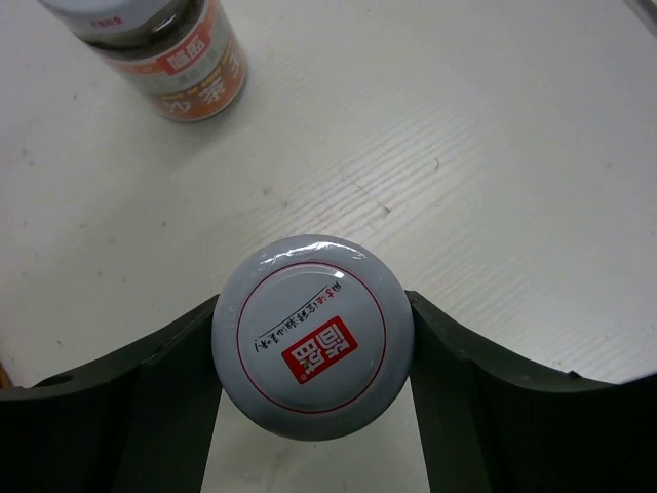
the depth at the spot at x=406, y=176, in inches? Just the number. 8.7
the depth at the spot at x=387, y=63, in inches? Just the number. 9.0
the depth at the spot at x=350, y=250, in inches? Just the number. 4.6
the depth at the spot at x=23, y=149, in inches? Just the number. 9.2
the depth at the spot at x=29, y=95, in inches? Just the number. 9.4
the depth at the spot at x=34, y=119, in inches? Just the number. 9.3
